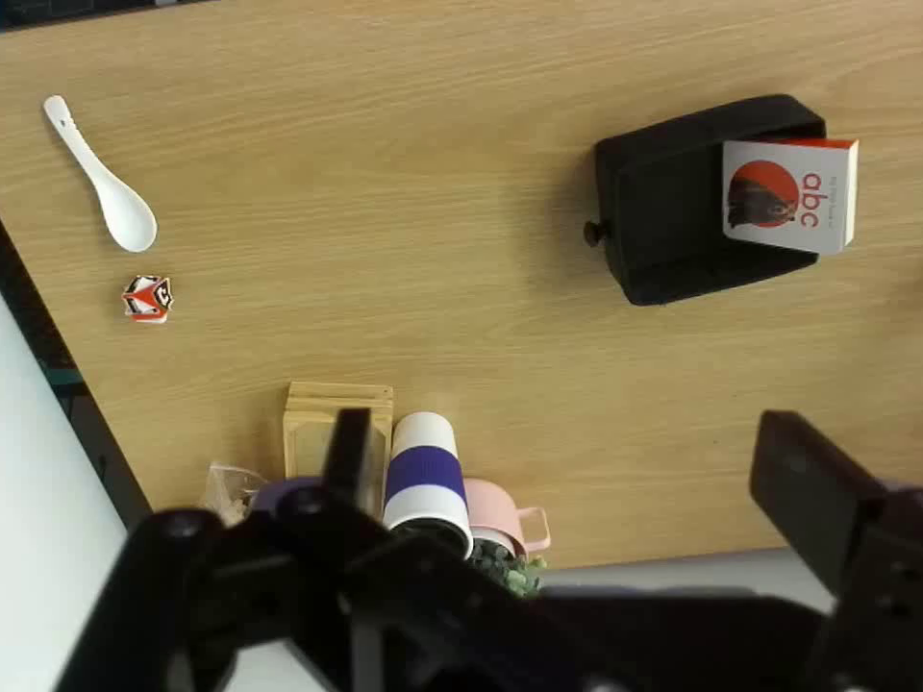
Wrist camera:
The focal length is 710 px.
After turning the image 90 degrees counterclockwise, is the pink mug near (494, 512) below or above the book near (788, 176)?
below
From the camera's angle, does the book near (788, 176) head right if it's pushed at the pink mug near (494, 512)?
no
